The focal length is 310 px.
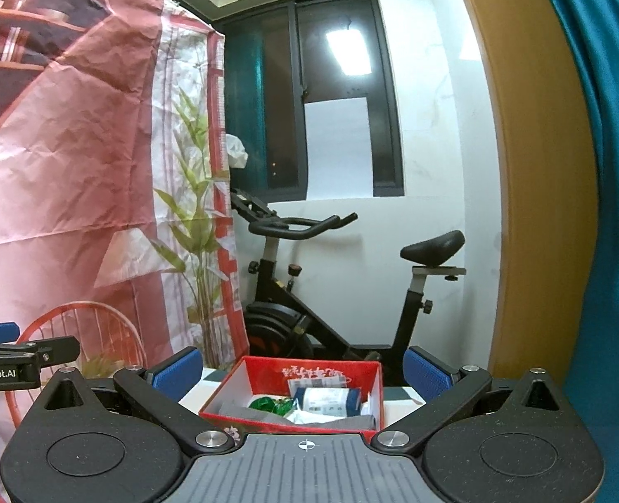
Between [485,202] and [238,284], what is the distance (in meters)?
0.92

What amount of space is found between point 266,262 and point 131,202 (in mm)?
638

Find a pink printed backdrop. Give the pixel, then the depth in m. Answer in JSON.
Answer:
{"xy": [70, 173], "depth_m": 0.471}

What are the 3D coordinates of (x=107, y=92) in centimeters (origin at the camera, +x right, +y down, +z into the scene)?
(-46.2, -38.1, 53.1)

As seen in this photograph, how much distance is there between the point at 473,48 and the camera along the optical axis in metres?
0.71

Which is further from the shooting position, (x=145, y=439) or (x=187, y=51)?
(x=187, y=51)

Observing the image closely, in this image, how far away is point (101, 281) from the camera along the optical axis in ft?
1.83

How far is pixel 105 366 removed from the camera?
0.54 m

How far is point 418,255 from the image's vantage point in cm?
101.2

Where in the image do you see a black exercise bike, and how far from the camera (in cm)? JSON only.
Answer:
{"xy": [309, 320], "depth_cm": 119.0}

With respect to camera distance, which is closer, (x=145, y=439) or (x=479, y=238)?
(x=145, y=439)

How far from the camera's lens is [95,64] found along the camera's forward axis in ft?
1.55

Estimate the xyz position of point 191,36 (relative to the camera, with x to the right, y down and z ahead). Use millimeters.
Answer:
(-390, -739, 800)

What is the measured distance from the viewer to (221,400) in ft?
1.71

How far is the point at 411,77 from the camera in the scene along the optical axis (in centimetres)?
119.1

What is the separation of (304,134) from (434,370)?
5.170 ft

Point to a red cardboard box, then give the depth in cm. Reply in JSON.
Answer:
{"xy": [231, 395], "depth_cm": 55.9}

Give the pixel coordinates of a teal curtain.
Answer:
(607, 193)

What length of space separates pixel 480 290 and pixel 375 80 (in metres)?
1.12

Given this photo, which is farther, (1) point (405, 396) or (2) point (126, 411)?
(1) point (405, 396)

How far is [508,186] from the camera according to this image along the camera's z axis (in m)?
0.65
